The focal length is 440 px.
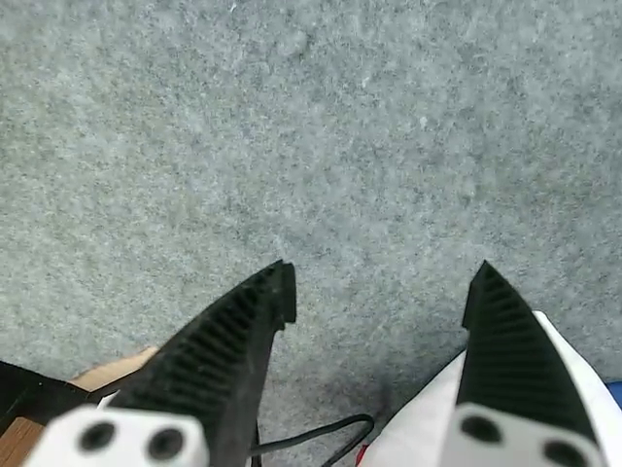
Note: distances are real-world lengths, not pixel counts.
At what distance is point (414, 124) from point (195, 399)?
17.2cm

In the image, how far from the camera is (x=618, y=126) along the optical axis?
0.706 ft

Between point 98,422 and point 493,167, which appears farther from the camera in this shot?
point 493,167

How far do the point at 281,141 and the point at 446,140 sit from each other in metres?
0.082

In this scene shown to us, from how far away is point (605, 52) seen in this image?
202 millimetres

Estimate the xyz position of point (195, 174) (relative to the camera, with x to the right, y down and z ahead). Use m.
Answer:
(-0.057, -0.027, 0.229)

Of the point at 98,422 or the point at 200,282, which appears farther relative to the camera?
the point at 200,282

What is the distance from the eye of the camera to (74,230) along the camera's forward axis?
243mm

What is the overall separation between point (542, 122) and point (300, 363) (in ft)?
0.619

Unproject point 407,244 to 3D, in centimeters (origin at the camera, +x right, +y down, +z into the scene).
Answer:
(5.6, 0.9, 24.2)

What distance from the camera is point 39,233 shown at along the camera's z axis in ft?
0.801

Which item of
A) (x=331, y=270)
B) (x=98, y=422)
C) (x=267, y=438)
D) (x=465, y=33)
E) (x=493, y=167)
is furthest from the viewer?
(x=267, y=438)

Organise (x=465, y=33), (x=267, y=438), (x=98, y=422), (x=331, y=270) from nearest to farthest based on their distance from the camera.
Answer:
(x=98, y=422) < (x=465, y=33) < (x=331, y=270) < (x=267, y=438)

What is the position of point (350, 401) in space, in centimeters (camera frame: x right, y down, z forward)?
(2.9, 11.2, 28.5)

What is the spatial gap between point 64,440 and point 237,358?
0.035 m

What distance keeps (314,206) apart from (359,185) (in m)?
0.026

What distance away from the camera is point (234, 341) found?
0.101m

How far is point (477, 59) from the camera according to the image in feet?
0.673

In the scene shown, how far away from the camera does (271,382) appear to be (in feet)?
0.913

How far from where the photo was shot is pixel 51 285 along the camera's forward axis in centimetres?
25.7

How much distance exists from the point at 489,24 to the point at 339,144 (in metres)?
0.085

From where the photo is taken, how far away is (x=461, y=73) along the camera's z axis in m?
0.207

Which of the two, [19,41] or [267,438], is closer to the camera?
[19,41]
